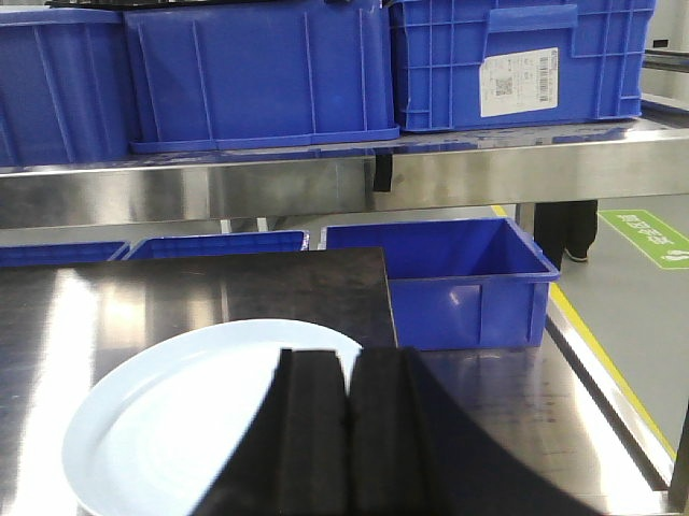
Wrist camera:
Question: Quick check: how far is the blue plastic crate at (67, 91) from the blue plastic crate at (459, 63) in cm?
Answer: 45.4 cm

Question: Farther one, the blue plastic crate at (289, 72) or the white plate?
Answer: the blue plastic crate

